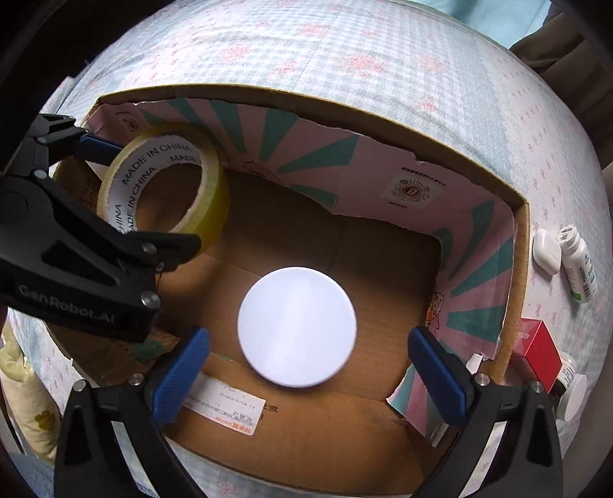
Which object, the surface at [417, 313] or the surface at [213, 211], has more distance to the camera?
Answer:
surface at [417, 313]
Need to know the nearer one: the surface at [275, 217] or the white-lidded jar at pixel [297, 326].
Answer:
white-lidded jar at pixel [297, 326]
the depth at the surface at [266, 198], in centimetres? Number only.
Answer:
18.0
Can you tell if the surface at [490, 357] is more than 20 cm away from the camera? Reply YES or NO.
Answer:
NO
